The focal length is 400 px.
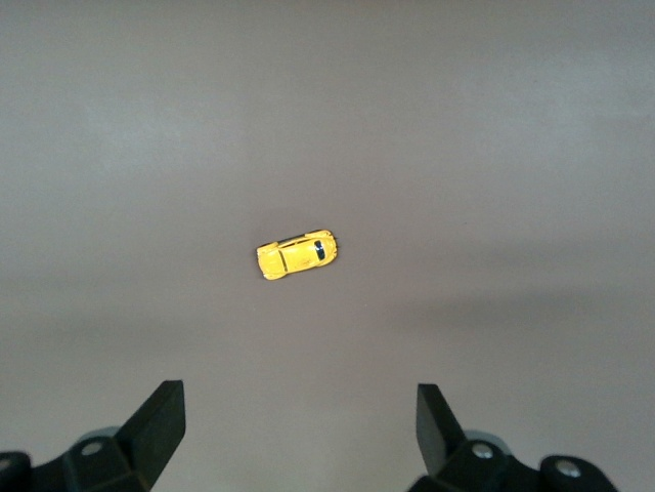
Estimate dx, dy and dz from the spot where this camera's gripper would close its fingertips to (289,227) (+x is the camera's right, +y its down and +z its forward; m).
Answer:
(-0.045, -0.088, 0.376)

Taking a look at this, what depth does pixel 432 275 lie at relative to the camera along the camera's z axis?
54.6cm

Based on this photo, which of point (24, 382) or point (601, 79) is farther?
point (24, 382)

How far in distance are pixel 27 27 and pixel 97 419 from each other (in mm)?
553

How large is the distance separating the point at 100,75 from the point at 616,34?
2.137ft

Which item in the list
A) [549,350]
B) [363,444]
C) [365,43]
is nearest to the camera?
[365,43]

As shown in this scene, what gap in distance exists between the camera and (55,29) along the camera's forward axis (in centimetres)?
49.8

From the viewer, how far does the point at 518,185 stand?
0.521 meters

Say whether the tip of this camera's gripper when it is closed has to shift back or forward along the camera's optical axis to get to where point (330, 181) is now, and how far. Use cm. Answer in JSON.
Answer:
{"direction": "forward", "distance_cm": 36.3}

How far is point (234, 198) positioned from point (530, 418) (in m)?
0.534

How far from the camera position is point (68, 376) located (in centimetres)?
58.8

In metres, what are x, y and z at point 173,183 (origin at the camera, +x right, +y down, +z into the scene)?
(-0.211, -0.086, 0.531)

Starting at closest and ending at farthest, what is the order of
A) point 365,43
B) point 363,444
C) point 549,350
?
point 365,43
point 549,350
point 363,444

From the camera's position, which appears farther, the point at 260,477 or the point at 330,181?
the point at 260,477

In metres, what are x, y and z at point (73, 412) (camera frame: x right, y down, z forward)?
(-0.393, 0.252, 0.600)

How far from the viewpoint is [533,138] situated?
510 millimetres

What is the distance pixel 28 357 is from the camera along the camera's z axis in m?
0.584

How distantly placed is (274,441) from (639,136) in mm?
659

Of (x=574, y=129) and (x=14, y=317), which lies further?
(x=14, y=317)

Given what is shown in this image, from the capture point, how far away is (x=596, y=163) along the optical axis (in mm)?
514

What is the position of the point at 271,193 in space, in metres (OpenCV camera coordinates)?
(-0.078, -0.073, 0.531)

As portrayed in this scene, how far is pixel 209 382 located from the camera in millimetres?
585

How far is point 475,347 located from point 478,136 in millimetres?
292

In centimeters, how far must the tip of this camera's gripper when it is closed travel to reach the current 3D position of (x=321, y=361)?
42.4

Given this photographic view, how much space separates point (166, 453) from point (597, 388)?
639 millimetres

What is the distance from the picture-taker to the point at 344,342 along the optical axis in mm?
568

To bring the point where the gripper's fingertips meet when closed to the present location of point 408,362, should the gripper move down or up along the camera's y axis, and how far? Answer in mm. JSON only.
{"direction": "down", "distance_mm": 106}
